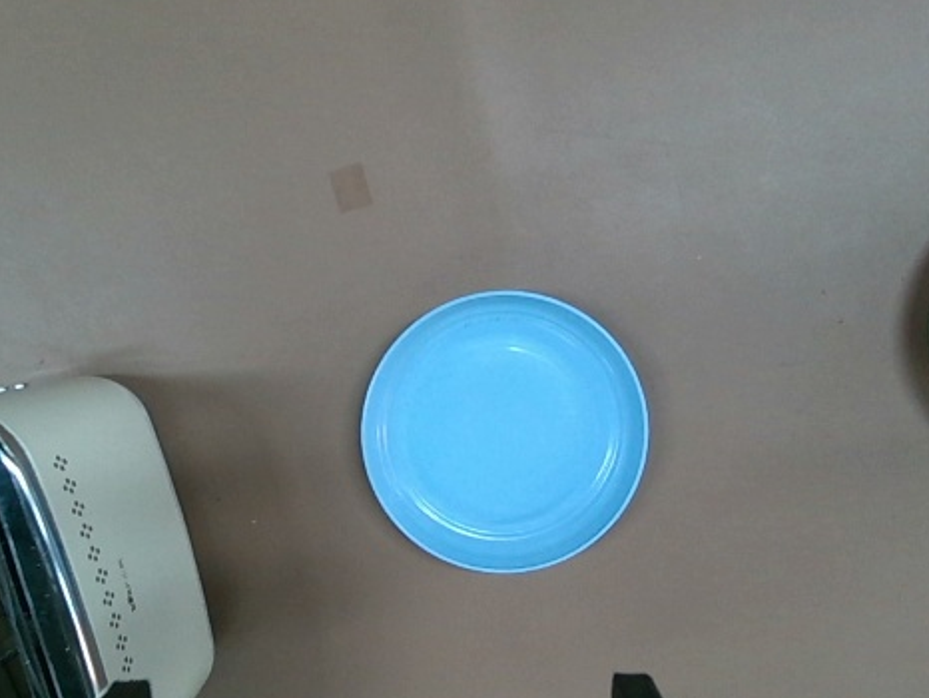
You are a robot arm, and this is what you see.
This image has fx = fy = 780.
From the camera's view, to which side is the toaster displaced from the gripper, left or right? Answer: Left
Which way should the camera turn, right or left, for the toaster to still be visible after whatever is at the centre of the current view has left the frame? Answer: Left
